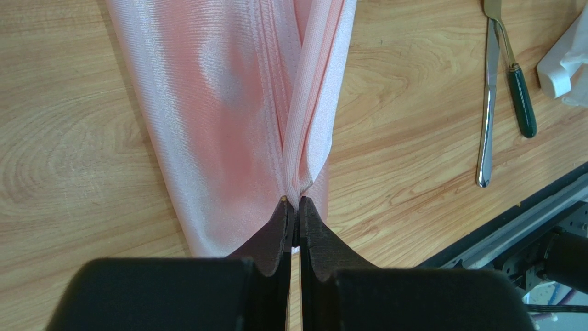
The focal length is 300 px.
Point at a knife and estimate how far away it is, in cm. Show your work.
Position in the image: (493, 47)
Endpoints: (483, 187), (494, 23)
Size in pixels = sqrt((494 - 483)**2 + (187 - 23)**2) = 164 px
True size ~ 15.2 cm
Depth = focal length * true size / size in pixels = 300 * 15.2 / 164 = 27.8 cm
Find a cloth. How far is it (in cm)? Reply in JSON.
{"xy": [235, 61], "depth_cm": 16.6}
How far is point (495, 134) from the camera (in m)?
0.297
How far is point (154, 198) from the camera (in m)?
0.163
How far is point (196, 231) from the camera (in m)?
0.173
